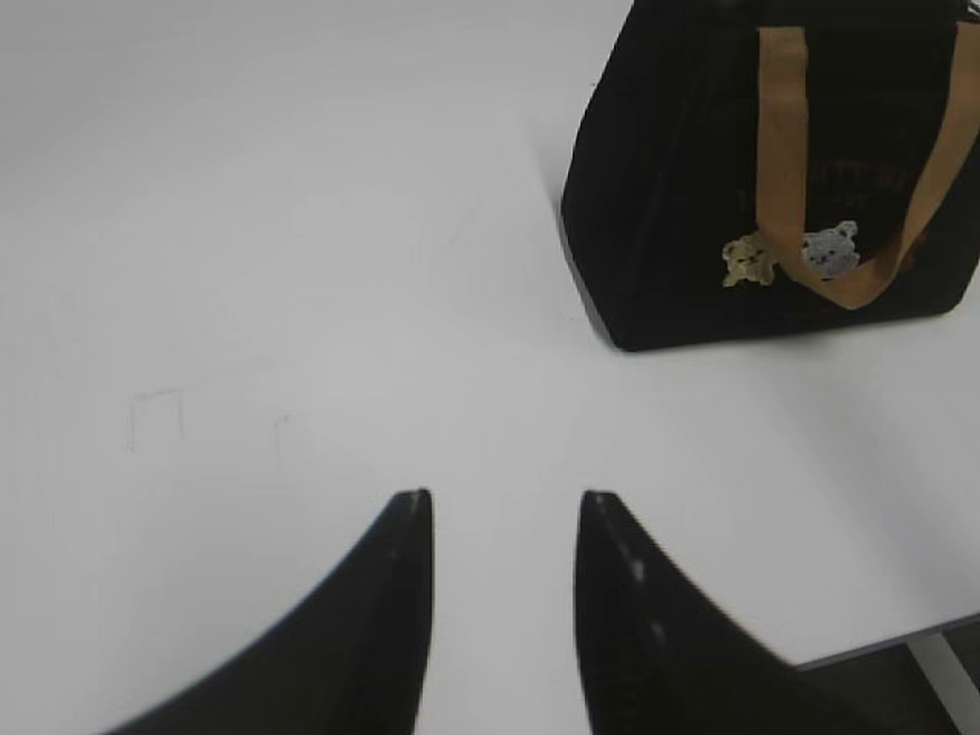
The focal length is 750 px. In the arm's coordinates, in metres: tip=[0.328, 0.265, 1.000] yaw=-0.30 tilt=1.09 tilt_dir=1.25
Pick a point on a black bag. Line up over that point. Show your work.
Black bag: at (674, 201)
Spot straight below the gripper: below the image
Offset right in the image ≈ 0.088 m
Offset up in the image ≈ 0.240 m
Image right, in the arm's axes = (cos(yaw), sin(yaw)) = (cos(-0.30), sin(-0.30)) = (0.955, -0.296)
Image up, in the arm's axes = (-sin(yaw), cos(yaw)) = (0.296, 0.955)
Move = offset right × image right + offset up × image up = 0.088 × (0.955, -0.296) + 0.240 × (0.296, 0.955) = (0.155, 0.203) m
Goal = tip + move = (0.328, 0.265) + (0.155, 0.203) = (0.483, 0.468) m
Distance to move = √(0.155² + 0.203²) = 0.255 m
Lined up before moving (within 0.02 m)? 0.255 ≥ 0.02, so no
